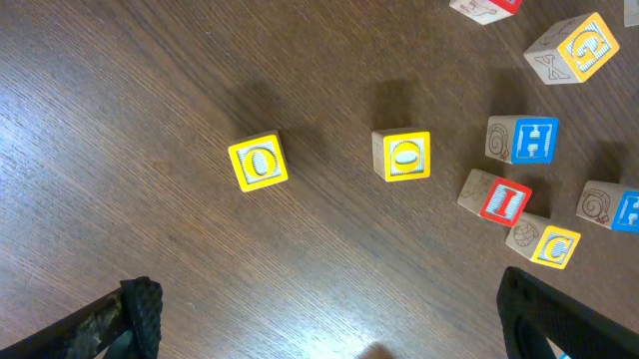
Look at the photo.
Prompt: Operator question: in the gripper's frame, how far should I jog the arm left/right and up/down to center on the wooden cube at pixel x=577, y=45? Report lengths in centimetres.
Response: right 16.1 centimetres, then up 6.0 centimetres

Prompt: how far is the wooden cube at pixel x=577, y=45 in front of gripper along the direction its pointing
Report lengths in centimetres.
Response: 14.6 centimetres

